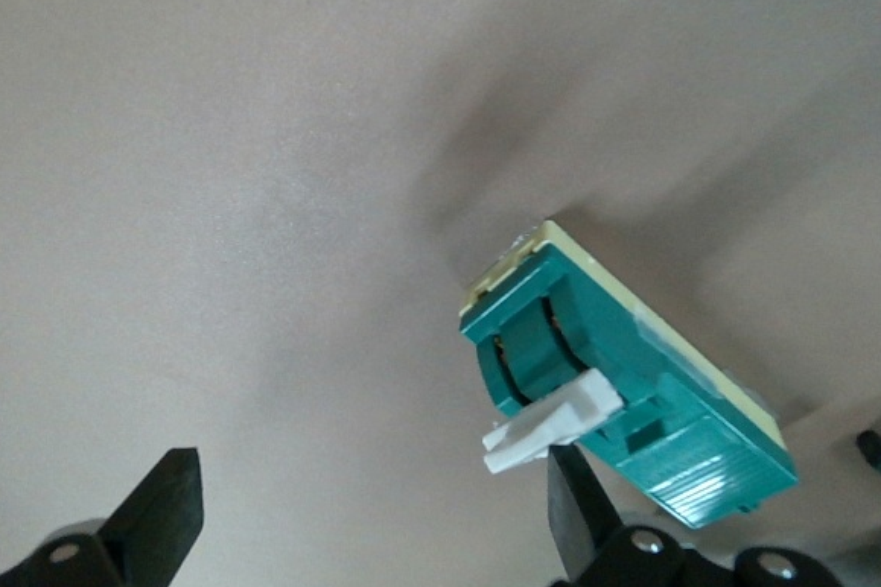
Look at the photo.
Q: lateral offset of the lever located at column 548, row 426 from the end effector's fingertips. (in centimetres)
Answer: 4.6 right
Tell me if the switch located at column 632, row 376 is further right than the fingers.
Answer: Yes
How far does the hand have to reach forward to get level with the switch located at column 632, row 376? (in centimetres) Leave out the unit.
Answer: 0.7
